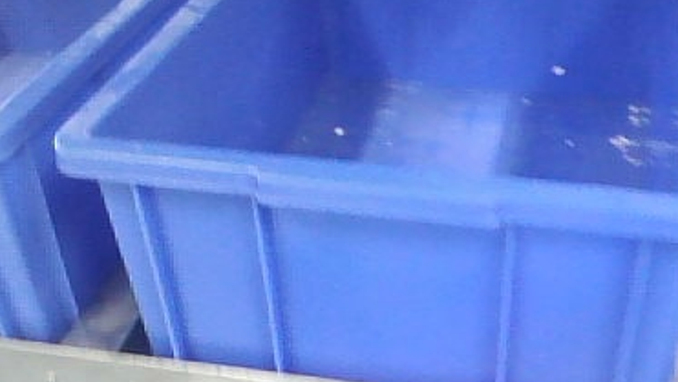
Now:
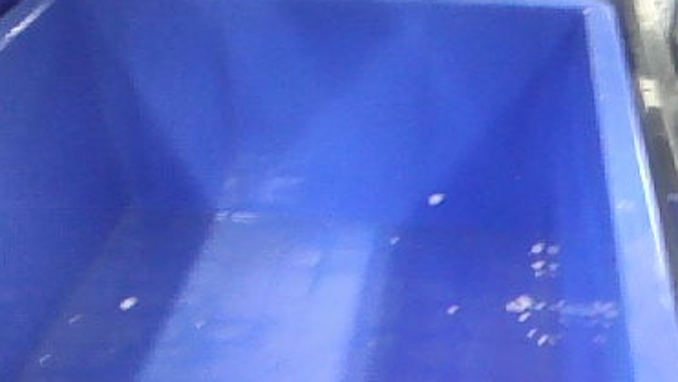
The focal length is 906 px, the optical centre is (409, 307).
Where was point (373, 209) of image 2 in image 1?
[511, 79]
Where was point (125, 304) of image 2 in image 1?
[335, 131]
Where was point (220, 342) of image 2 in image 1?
[404, 157]
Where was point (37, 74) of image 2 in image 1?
out of view
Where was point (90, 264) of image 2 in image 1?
[308, 109]
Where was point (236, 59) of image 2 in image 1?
out of view
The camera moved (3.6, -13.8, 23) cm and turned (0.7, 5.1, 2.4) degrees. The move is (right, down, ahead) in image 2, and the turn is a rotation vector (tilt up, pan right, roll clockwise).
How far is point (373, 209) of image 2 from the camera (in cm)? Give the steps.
Match in image 1: (511, 79)
Lens distortion: small
Without the rotation = (511, 79) rotated by (-0.7, -5.1, -2.4) degrees = (420, 90)
Shift in y = 90 − 209 = -119 px
Pixels from centre = 90 − 307 = -217 px
Depth = (focal length × move down − pixels from centre × move ahead) ÷ shift = (906 × (-13.8) − (-217) × 23) ÷ (-119) = (-12502.8 − (-4991)) ÷ (-119) = -7511.8 ÷ (-119) = 63.1 cm
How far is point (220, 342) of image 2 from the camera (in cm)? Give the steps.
Match in image 1: (404, 157)
Lens distortion: small
Without the rotation = (404, 157) rotated by (-0.7, -5.1, -2.4) degrees = (317, 170)
Shift in y = 170 − 342 = -172 px
Pixels from centre = 170 − 307 = -137 px
Depth = (focal length × move down − pixels from centre × move ahead) ÷ shift = (906 × (-13.8) − (-137) × 23) ÷ (-172) = (-12502.8 − (-3151)) ÷ (-172) = -9351.8 ÷ (-172) = 54.4 cm
